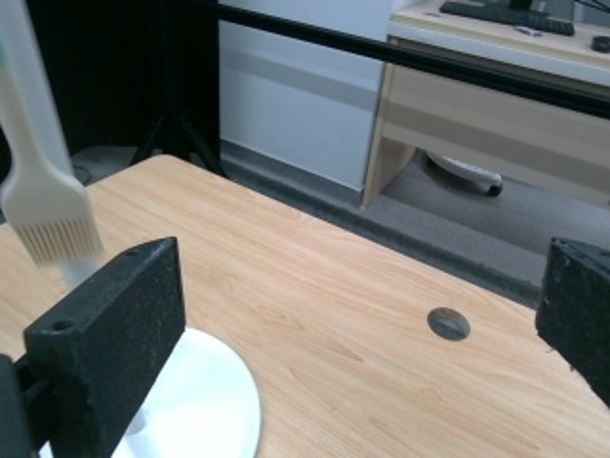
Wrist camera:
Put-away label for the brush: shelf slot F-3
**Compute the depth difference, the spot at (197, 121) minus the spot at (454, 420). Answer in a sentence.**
The distance from the camera to the spot at (197, 121) minus the distance to the spot at (454, 420) comes out to 45.7 inches.

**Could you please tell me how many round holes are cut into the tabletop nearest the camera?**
There is one round hole in the tabletop.

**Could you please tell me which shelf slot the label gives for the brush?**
The label gives shelf slot F-3 for the brush.

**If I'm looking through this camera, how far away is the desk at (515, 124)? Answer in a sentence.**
In camera coordinates, the desk at (515, 124) has a depth of 49.5 inches.

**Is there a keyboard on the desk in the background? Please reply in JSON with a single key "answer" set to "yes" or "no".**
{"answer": "yes"}

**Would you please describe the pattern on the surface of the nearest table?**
The table has a light brown wood-grain pattern.

